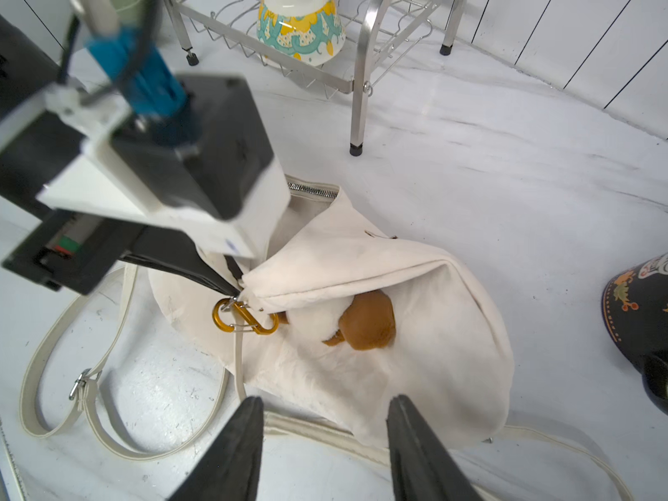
**How far forward until the jaws are level with the silver buckle at x=82, y=378 (m)?**
0.119

**How far is the gold carabiner laterally from where the fingertips are (m)? Count left as positive.**
0.069

**What forward distance along the gripper's pointing direction separates the fingertips from the gold carabiner (m)?**
0.099

**Tell me the sideways distance I'd have to cover to line up with the silver buckle at x=82, y=378. Use m. Use signs: + is left.**
0.228

